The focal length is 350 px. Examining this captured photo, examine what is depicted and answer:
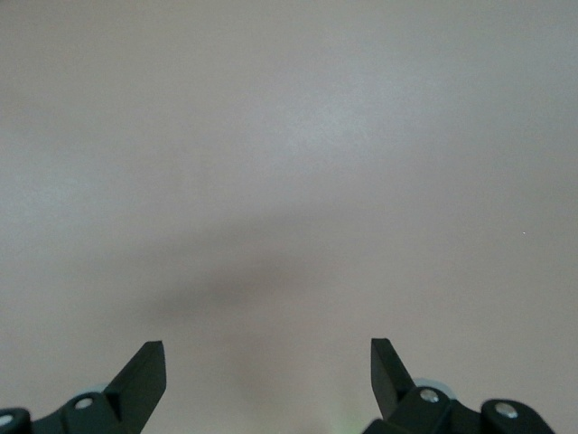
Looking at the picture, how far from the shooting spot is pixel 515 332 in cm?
64.4

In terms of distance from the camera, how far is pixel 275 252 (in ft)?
2.078

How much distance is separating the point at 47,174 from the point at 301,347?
559 mm

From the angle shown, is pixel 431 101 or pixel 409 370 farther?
pixel 409 370

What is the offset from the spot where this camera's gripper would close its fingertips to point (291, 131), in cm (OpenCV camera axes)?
(1.1, -20.9, 43.8)

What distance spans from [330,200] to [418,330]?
0.965ft

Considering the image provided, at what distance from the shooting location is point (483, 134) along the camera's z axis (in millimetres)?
595

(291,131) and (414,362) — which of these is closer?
(291,131)

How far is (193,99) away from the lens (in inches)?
23.50

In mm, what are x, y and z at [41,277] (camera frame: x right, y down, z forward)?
(-470, 110, 650)

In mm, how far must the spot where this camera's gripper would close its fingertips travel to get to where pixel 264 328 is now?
513

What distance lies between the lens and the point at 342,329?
0.650 metres

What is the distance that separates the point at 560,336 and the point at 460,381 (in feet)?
0.661

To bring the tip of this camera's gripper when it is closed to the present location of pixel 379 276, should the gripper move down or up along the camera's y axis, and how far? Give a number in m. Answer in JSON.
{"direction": "down", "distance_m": 0.045}

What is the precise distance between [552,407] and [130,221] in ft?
2.832

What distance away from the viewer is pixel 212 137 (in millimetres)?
606

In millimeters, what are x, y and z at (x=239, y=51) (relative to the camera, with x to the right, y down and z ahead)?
(-86, -281, 584)

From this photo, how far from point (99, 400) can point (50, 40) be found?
0.691 m

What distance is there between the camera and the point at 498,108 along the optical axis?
1.928 feet

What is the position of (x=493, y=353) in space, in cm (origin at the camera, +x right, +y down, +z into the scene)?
(37.9, 25.2, 64.9)

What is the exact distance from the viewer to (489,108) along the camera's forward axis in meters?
0.588

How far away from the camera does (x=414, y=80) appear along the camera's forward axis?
584 mm

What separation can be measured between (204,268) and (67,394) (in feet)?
1.247

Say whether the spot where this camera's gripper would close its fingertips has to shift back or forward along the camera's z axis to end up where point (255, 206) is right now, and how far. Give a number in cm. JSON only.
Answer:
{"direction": "forward", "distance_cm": 45.8}
